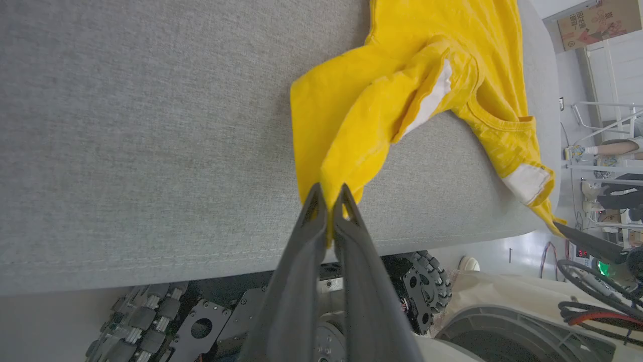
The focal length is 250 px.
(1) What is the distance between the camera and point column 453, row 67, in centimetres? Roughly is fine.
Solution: 19cm
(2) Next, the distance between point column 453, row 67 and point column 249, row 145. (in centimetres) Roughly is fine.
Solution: 17cm
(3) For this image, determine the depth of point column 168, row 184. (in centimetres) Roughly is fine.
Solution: 13cm
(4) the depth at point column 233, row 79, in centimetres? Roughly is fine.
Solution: 14cm
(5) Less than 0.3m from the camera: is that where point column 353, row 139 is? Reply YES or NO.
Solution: YES
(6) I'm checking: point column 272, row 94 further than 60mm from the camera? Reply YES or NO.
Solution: YES
